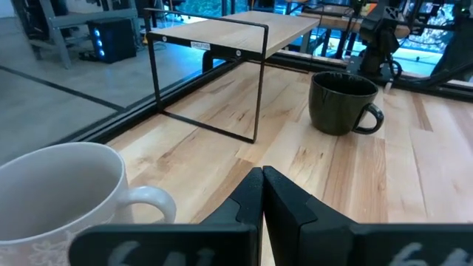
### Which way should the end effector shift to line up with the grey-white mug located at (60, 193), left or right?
Left

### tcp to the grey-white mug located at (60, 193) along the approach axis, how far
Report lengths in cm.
Approximately 9.8 cm

